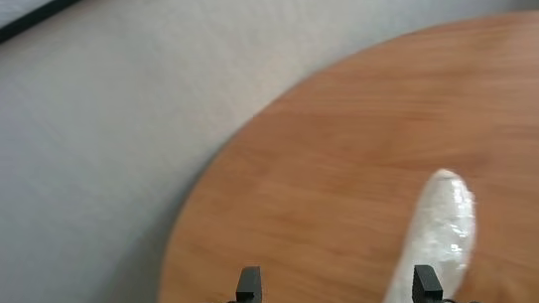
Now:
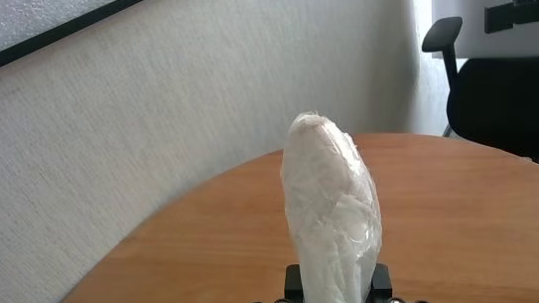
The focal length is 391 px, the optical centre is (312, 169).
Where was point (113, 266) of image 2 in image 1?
[265, 118]
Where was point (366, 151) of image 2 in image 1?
[502, 28]
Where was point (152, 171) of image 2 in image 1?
[298, 45]
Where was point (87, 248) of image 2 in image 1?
[247, 103]
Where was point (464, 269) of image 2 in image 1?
out of view
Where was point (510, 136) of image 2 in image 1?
out of view
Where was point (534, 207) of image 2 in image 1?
out of view
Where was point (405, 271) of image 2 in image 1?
[528, 119]
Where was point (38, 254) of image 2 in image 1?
[214, 99]
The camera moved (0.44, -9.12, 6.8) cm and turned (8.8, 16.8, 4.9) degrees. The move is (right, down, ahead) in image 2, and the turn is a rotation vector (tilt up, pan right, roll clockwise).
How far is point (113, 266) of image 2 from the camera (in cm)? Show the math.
Same point in image 1: (265, 118)
Lens distortion: small
Corrected for the turn = (265, 118) rotated by (-8.8, -16.8, -4.9) degrees = (140, 187)
Shift in y = 187 - 266 = -79 px
Pixels from centre = 187 - 169 = 18 px
Depth = (focal length * move down - pixels from centre * move ahead) / shift = (391 * (-9.12) - 18 * 6.8) / (-79) = (-3565.92 - 122.4) / (-79) = -3688.32 / (-79) = 46.7 cm
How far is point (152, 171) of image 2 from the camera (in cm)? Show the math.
Same point in image 1: (298, 45)
Lens distortion: small
Corrected for the turn = (298, 45) rotated by (-8.8, -16.8, -4.9) degrees = (173, 110)
Shift in y = 110 - 171 = -61 px
Pixels from centre = 110 - 169 = -59 px
Depth = (focal length * move down - pixels from centre * move ahead) / shift = (391 * (-9.12) - (-59) * 6.8) / (-61) = (-3565.92 - (-401.2)) / (-61) = -3164.72 / (-61) = 51.9 cm
